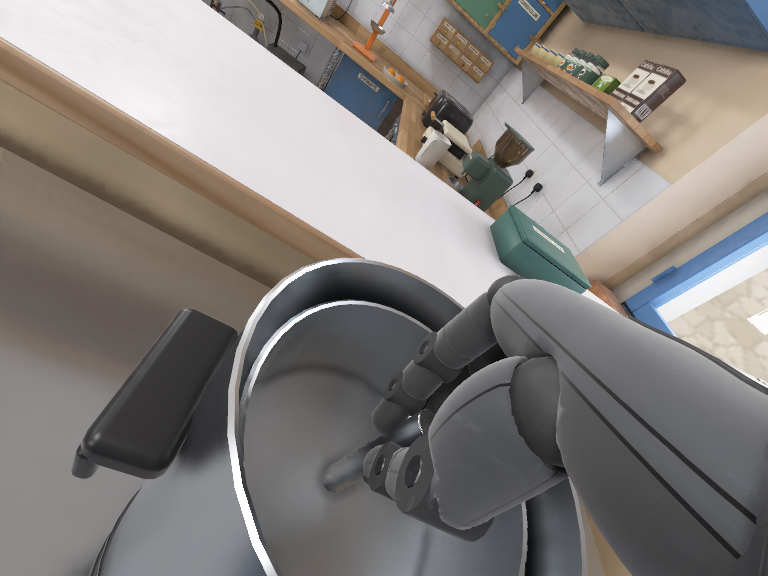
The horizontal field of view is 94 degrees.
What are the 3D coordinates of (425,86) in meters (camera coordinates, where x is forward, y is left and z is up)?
(2.868, -0.335, 1.627)

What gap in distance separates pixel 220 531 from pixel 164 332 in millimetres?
93

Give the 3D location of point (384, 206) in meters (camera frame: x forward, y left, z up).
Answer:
(0.573, -0.001, 0.132)

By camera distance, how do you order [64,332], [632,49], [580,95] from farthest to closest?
[632,49] → [580,95] → [64,332]

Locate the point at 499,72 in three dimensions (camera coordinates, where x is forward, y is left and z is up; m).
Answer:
(2.784, -0.905, 1.689)

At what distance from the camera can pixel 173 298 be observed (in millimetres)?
559

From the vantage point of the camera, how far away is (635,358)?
0.216 ft

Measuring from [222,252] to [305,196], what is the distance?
323 mm

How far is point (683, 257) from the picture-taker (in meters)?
1.107

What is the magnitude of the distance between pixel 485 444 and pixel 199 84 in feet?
1.859

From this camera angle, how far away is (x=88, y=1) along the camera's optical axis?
44.3cm

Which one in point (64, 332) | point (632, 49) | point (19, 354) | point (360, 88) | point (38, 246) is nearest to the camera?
point (19, 354)

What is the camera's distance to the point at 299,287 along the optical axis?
0.556 feet

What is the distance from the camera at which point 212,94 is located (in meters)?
0.477

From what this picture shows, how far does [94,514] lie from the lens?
1.187 feet

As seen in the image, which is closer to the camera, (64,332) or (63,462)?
(63,462)

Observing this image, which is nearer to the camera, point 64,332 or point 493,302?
point 493,302

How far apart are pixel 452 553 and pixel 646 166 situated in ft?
4.365

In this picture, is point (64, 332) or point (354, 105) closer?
point (64, 332)

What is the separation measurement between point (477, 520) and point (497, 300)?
2.53 inches

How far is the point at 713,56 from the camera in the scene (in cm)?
112.3

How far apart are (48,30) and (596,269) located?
1384 mm

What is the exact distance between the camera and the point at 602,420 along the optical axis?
0.061 metres
